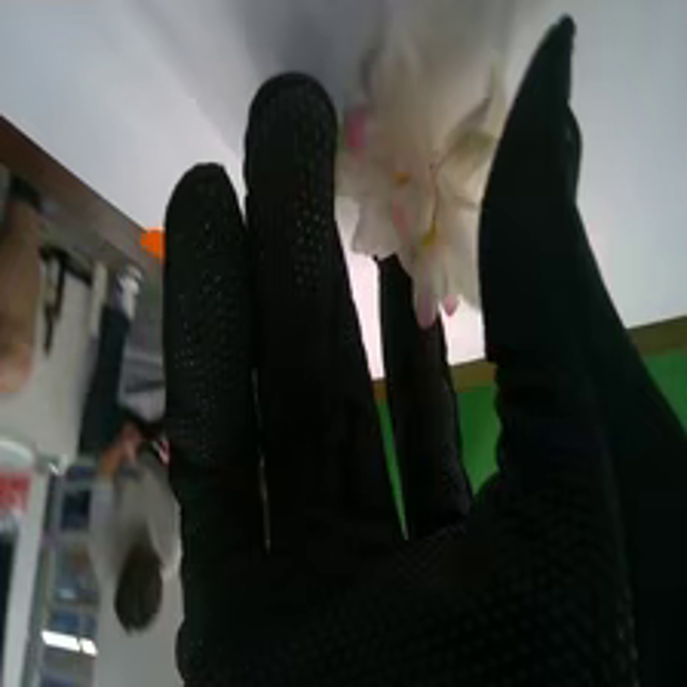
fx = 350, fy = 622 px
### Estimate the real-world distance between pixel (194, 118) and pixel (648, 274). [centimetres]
approx. 24.4 centimetres

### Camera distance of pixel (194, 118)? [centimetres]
approx. 12.4 centimetres

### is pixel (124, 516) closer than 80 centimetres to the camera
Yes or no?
no

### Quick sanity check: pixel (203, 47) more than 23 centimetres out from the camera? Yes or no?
no

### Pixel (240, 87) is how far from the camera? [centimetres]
approx. 11.5 centimetres

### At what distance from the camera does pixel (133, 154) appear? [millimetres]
approx. 134 millimetres

